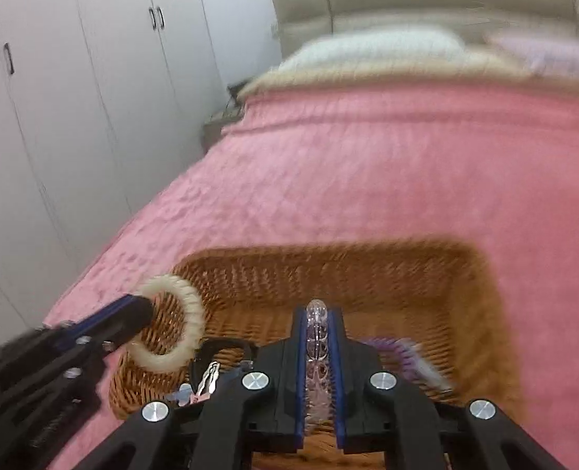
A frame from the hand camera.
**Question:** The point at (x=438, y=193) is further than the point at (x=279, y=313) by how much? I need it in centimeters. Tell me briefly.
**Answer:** Around 13.4 cm deeper.

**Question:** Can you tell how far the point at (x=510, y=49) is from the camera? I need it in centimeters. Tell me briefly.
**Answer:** Approximately 82.0 cm.

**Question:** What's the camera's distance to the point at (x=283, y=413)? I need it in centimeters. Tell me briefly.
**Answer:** The point at (x=283, y=413) sits about 7.1 cm away.

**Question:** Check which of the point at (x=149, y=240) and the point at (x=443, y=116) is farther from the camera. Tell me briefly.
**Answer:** Farther: the point at (x=443, y=116)

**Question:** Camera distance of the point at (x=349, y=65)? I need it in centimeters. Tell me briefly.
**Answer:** 97.0 cm, roughly.

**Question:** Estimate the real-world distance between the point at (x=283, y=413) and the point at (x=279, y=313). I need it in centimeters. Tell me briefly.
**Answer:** Best guess: 23.3 cm.

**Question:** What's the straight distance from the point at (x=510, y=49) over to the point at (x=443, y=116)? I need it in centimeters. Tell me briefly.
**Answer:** They're about 55.8 cm apart.

